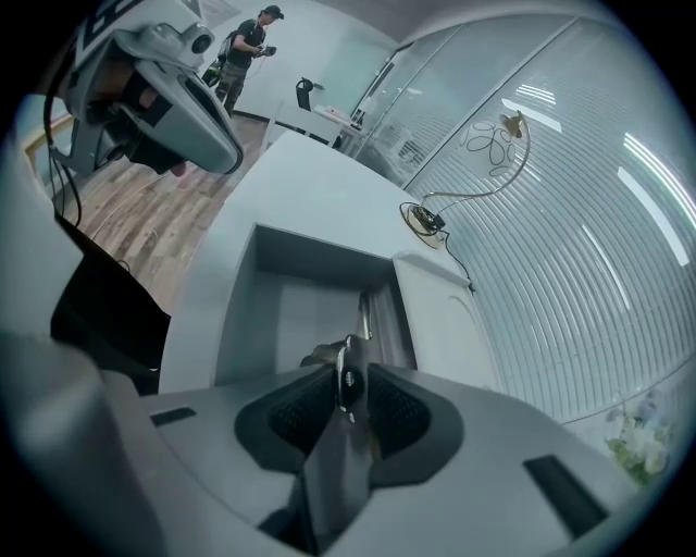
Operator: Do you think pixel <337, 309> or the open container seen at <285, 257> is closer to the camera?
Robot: the open container seen at <285, 257>
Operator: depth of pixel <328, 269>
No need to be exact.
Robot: roughly 151 millimetres
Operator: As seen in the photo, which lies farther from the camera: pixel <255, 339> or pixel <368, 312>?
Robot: pixel <368, 312>
